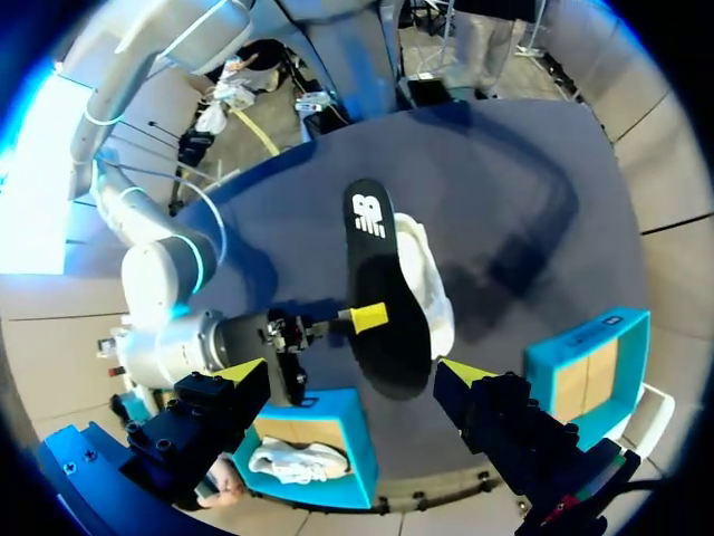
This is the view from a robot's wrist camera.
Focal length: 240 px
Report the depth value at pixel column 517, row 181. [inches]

17.0 inches

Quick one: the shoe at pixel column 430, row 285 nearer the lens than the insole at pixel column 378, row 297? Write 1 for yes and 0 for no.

0

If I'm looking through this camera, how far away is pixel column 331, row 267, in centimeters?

53.5 centimeters

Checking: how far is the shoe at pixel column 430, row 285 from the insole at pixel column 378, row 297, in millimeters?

181 millimeters

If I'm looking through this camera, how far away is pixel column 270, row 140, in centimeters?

152.6 centimeters

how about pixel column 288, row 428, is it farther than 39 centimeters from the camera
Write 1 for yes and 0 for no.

1

